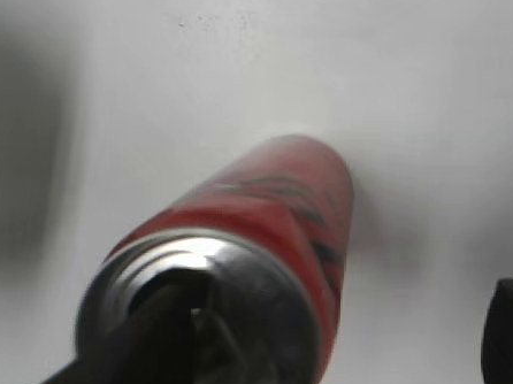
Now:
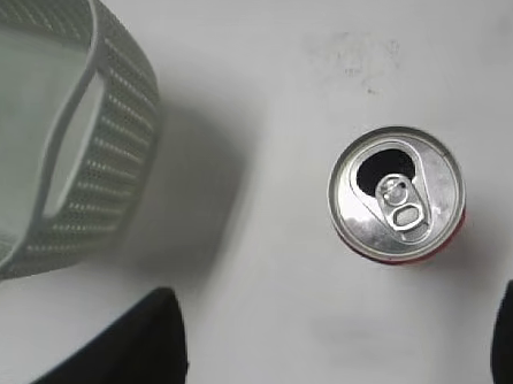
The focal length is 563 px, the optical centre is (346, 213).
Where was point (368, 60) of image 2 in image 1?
out of view
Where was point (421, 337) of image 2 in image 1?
hidden
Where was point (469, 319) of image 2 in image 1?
[375, 308]
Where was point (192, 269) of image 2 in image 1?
[4, 258]
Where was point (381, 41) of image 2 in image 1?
out of view
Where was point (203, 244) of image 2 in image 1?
[11, 225]
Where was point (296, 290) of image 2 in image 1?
hidden
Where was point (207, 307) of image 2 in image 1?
[36, 305]
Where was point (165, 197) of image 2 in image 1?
out of view
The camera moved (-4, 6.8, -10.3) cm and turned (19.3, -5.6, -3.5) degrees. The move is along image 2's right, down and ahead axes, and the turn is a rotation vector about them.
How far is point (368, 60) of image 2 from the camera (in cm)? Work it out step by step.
Match in image 1: out of view, so can't triangulate
Depth ≈ 36.3 cm
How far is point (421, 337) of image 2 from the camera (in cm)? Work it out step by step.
Match in image 1: hidden, so can't triangulate
Depth ≈ 34.0 cm
